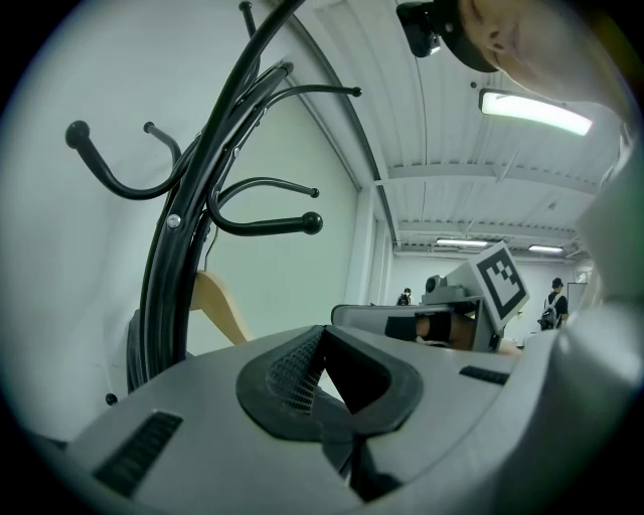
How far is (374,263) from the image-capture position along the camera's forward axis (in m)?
2.504

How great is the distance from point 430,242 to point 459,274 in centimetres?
401.3

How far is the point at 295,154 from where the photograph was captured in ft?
2.746

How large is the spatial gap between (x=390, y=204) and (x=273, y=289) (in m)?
2.212

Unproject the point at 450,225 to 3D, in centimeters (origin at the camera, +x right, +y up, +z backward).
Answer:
(257.0, 59.8, -250.2)

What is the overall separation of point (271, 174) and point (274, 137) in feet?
0.738

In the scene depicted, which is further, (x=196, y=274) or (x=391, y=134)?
(x=391, y=134)

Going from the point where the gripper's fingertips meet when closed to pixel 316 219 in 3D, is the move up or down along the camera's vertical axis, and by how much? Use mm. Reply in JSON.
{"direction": "up", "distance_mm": 86}

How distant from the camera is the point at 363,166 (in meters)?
1.453

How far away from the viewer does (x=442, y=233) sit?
2661 millimetres

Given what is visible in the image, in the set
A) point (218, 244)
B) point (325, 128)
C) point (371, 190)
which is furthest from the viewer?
point (371, 190)

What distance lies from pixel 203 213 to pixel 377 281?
2.545 meters

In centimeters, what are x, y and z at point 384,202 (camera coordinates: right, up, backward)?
(101.5, 86.3, -230.0)

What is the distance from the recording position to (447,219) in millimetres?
2477

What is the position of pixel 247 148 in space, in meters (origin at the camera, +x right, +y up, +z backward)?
(-0.342, 0.487, -0.564)

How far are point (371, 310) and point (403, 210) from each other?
3.012m

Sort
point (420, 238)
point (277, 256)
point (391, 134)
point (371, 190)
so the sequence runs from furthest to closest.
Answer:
1. point (420, 238)
2. point (371, 190)
3. point (391, 134)
4. point (277, 256)

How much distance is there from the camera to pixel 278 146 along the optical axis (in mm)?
714

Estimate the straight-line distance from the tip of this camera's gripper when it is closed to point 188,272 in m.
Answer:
0.153

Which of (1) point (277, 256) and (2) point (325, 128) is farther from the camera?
(2) point (325, 128)

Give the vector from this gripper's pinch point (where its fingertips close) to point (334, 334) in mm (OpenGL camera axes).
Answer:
(0, 2, 18)

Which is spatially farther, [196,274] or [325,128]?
[325,128]

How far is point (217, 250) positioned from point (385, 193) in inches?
84.56

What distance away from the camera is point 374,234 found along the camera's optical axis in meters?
2.524

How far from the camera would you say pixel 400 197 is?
225.8 centimetres

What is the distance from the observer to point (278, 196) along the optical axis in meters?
0.766

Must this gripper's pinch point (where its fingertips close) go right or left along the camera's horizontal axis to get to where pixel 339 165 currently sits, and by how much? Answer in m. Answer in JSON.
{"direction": "right", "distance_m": 0.158}
